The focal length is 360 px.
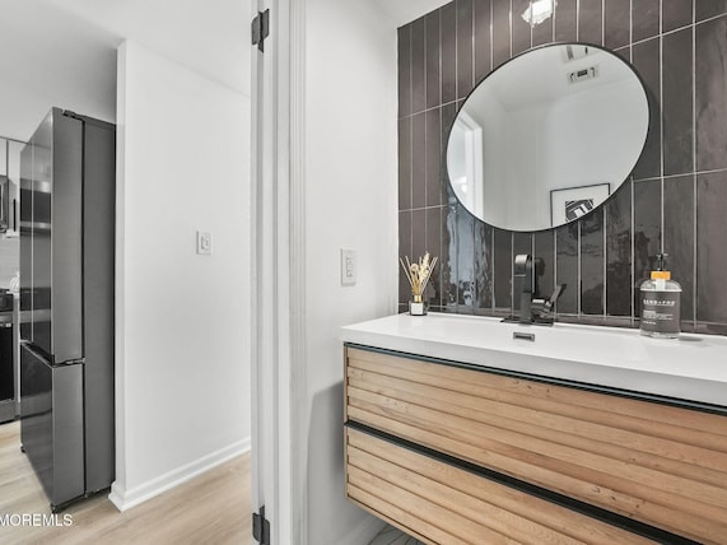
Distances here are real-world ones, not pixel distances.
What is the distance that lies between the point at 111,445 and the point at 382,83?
7.43ft

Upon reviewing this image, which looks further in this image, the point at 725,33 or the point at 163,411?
the point at 163,411

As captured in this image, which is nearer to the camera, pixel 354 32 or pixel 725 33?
pixel 725 33

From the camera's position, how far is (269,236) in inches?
51.2

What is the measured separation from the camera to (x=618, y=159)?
124 cm

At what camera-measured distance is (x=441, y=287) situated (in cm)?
164

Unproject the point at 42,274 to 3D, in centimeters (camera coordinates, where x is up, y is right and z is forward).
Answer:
(-1, -163, 180)

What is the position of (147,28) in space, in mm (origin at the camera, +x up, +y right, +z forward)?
(1148, -1020, 1683)

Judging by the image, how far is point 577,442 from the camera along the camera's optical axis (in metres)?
0.83

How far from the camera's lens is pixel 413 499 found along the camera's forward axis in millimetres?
1107

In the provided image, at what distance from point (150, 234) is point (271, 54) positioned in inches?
44.4

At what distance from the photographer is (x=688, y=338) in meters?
1.08

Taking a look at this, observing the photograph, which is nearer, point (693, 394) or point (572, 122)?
point (693, 394)

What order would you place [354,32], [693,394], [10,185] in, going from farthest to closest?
[10,185], [354,32], [693,394]

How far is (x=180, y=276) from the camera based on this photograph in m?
1.99

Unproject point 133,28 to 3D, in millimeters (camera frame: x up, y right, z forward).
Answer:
(1146, -1084, 1678)

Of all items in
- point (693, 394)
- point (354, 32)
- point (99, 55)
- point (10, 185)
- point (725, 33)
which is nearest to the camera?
point (693, 394)

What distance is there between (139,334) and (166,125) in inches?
43.5

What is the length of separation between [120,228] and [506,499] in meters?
1.94

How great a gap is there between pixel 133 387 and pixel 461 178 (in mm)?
1862

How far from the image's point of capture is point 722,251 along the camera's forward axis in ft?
3.58

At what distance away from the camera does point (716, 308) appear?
1097 millimetres

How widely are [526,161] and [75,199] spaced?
2.08 metres
